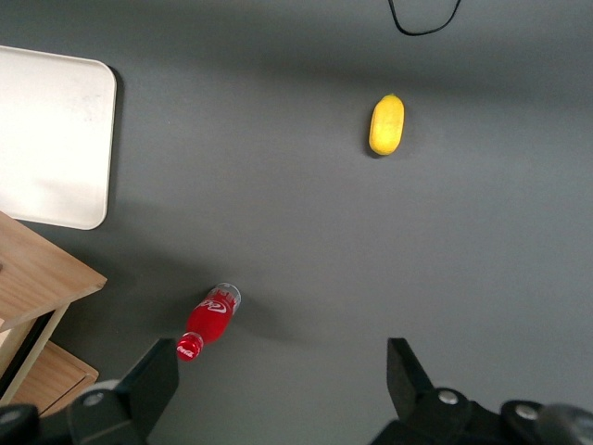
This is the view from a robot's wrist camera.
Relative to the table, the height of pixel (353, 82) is 0 inches.
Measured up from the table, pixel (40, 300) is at 10 inches.
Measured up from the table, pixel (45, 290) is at 10 inches.
